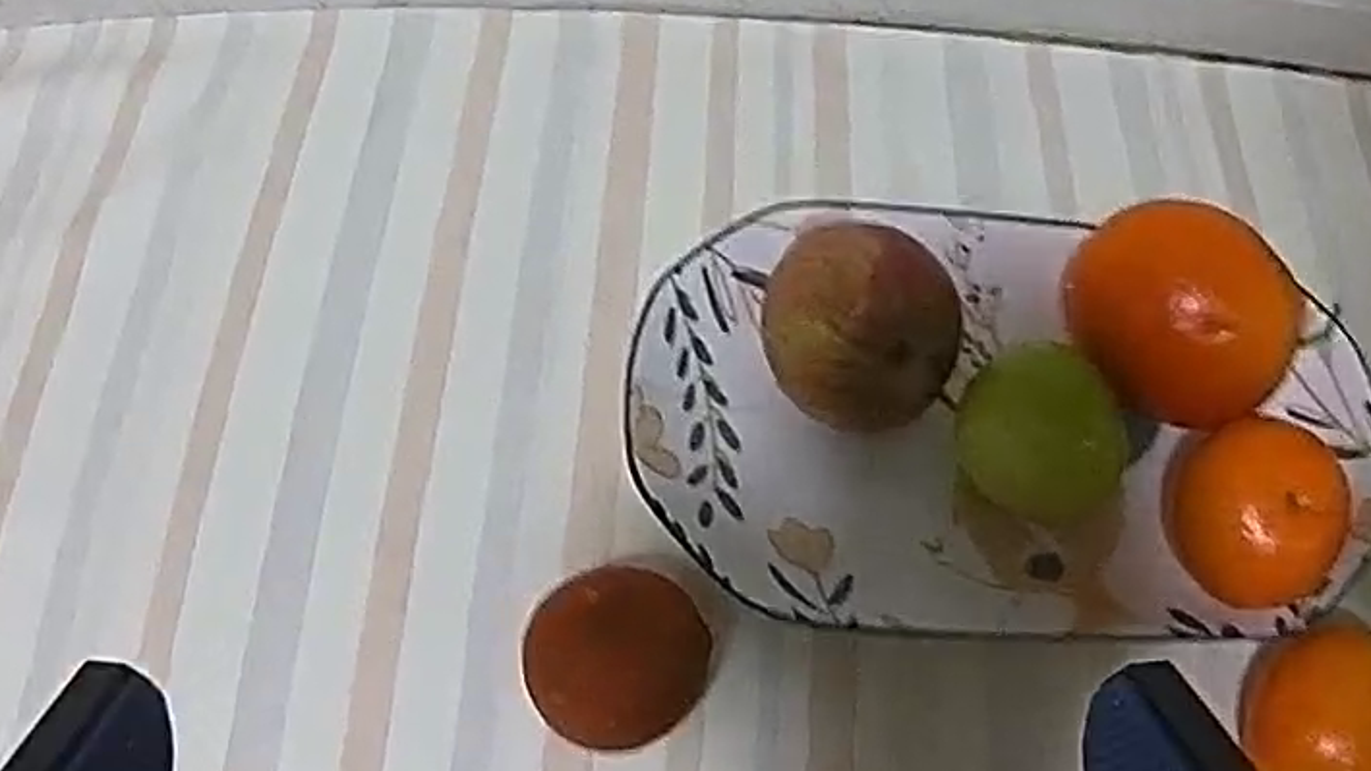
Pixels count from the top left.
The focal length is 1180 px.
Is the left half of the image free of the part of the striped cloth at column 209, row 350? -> no
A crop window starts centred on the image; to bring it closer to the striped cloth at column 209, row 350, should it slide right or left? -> left
